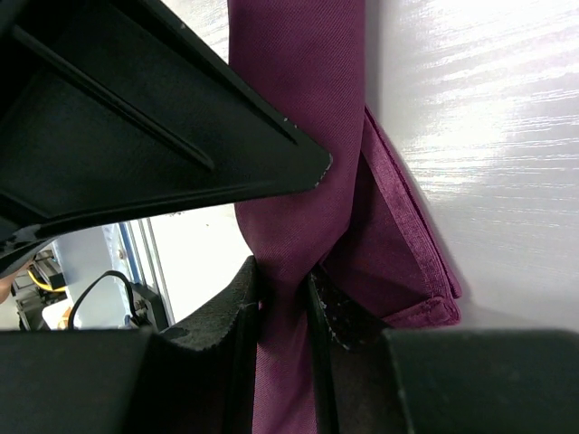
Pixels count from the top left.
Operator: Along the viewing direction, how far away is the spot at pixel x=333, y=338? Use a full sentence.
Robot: The depth of the spot at pixel x=333, y=338 is 7.3 cm.
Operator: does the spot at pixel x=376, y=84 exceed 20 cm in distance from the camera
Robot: No
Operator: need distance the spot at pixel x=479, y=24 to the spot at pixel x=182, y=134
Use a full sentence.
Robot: The spot at pixel x=479, y=24 and the spot at pixel x=182, y=134 are 7.8 cm apart.
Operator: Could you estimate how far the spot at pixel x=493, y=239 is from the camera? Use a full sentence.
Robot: The spot at pixel x=493, y=239 lies at roughly 9.6 cm from the camera.
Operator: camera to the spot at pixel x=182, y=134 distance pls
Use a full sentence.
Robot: The spot at pixel x=182, y=134 lies at roughly 9.0 cm from the camera.
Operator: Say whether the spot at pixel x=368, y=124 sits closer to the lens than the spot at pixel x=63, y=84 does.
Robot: No
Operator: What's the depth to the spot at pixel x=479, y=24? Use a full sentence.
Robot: The camera is separated from the spot at pixel x=479, y=24 by 8.4 cm.
